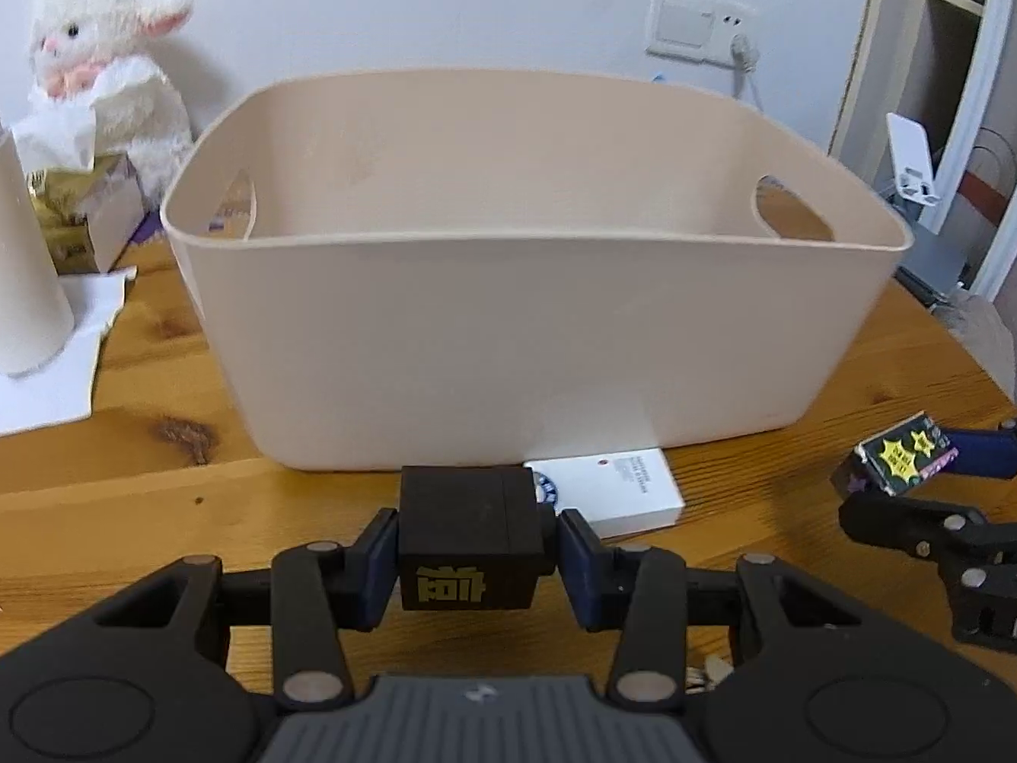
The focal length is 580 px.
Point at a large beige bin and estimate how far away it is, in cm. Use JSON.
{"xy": [533, 339], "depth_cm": 17.6}
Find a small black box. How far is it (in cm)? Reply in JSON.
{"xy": [468, 537], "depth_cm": 13.8}
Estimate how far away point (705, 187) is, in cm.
34.7
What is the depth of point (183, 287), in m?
0.325
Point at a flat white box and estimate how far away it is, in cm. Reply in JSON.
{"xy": [613, 495], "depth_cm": 22.0}
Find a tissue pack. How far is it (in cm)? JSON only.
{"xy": [80, 209], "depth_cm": 29.5}
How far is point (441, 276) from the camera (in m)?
0.153
